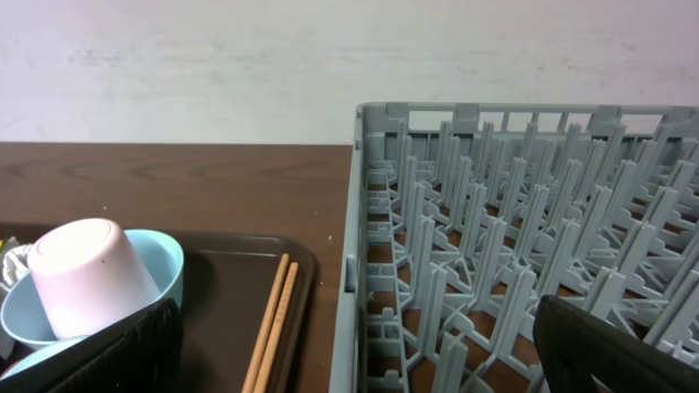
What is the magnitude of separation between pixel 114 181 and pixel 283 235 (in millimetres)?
285

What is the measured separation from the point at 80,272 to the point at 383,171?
34.5 cm

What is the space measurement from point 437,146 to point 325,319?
27.6 cm

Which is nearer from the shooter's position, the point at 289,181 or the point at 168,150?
the point at 289,181

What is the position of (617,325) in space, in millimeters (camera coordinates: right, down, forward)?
(210, 101, 281)

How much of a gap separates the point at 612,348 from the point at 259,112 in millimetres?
583

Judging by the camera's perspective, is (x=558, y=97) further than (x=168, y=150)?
No

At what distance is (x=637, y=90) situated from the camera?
54.1cm

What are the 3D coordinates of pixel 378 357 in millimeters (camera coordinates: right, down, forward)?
(20, 114, 256)

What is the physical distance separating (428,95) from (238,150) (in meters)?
0.319

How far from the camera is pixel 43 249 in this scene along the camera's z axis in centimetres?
24.0

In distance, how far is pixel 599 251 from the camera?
1.152 ft

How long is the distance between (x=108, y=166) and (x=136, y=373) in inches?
22.72

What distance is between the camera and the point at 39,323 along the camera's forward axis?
26.3 centimetres

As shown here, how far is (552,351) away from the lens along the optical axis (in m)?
0.088

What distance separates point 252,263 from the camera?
0.358 meters

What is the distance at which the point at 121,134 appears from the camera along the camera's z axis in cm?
62.2

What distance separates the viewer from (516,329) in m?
0.243

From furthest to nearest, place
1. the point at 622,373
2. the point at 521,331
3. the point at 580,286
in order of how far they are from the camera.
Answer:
1. the point at 580,286
2. the point at 521,331
3. the point at 622,373

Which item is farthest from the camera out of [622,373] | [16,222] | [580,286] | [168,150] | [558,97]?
[168,150]

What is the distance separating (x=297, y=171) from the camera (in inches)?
21.05

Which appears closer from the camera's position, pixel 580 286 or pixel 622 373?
pixel 622 373

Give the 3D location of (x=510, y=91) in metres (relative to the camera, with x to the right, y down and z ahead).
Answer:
(0.246, -0.161, 0.553)
